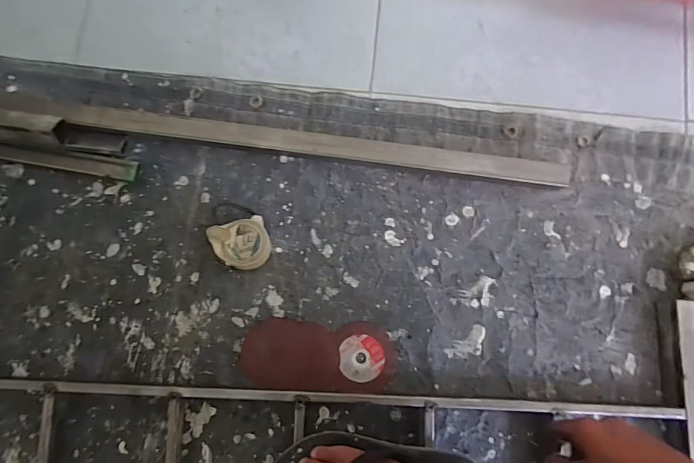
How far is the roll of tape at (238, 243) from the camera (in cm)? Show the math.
Endpoints: (212, 252), (270, 237)
True size ≈ 8.9 cm
Apparent size = sqrt((270 - 212)^2 + (252 - 237)^2) = 60 px
Focal length ≈ 390 px
Depth = focal length * true size / apparent size = 390 * 8.9 / 60 = 57.9 cm
